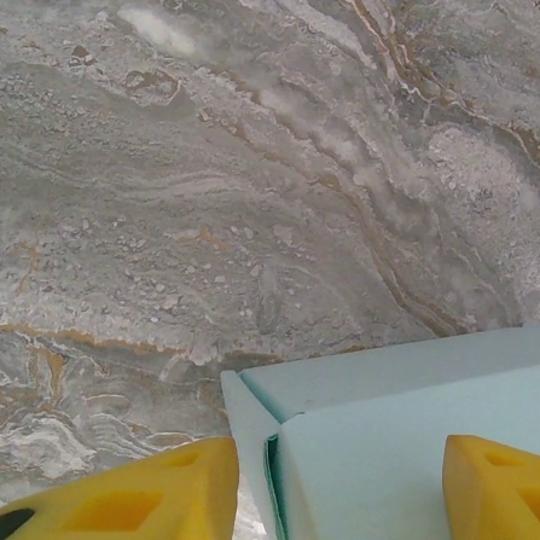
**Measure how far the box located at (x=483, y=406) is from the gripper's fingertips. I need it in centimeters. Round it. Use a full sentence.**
From the end effector fingertips to the box located at (x=483, y=406) it is 4 centimeters.

